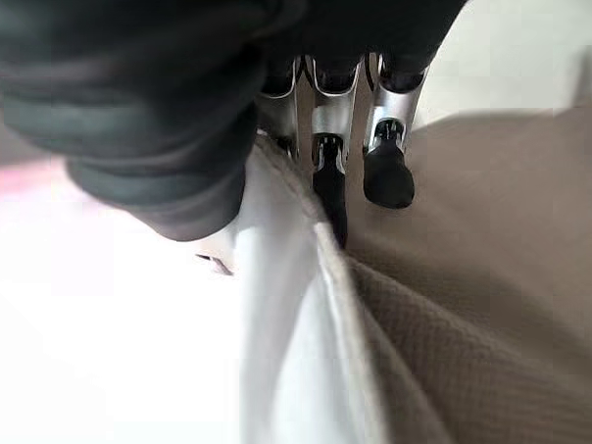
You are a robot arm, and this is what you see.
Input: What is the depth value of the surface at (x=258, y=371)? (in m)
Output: Looking through the camera, the surface at (x=258, y=371) is about 0.087 m away.
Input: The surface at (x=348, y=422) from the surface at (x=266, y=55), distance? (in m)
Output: The distance of the surface at (x=348, y=422) from the surface at (x=266, y=55) is about 0.077 m.
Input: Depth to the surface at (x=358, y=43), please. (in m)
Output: The distance from the camera to the surface at (x=358, y=43) is 0.074 m.
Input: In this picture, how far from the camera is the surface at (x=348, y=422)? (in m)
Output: The distance between the lens and the surface at (x=348, y=422) is 0.060 m.
